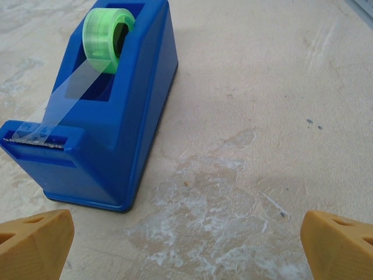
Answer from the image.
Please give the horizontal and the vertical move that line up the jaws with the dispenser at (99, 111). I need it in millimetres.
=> Just 51 mm to the left and 27 mm up.
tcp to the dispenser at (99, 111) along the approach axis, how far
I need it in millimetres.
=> 56 mm from the fingertips.
